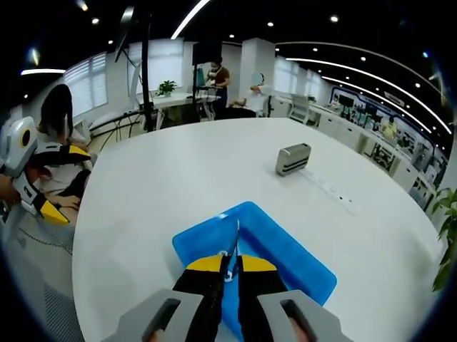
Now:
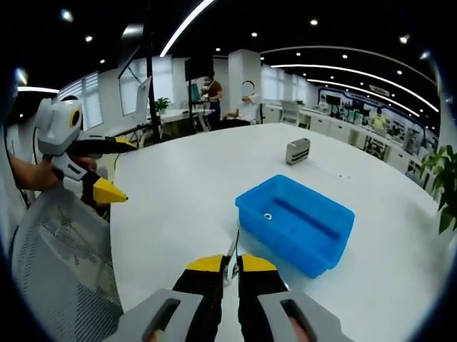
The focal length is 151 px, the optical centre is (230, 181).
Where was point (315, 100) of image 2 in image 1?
[327, 98]
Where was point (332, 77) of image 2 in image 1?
[347, 77]
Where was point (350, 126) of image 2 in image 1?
[360, 130]
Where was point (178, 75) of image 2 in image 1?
[187, 59]
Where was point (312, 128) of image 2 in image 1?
[320, 127]
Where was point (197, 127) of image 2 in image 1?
[201, 112]
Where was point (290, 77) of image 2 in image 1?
[305, 72]
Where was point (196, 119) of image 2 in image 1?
[200, 105]
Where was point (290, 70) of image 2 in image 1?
[306, 65]
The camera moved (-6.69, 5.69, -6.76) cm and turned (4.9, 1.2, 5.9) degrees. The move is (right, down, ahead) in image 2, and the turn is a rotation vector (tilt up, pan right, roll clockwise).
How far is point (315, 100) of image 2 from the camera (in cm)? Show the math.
Same point in image 1: (327, 98)
Lens distortion: too large to triangulate
Depth ≈ 521.5 cm
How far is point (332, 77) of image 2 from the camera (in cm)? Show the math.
Same point in image 1: (347, 77)
Lens distortion: too large to triangulate
Depth ≈ 373.8 cm
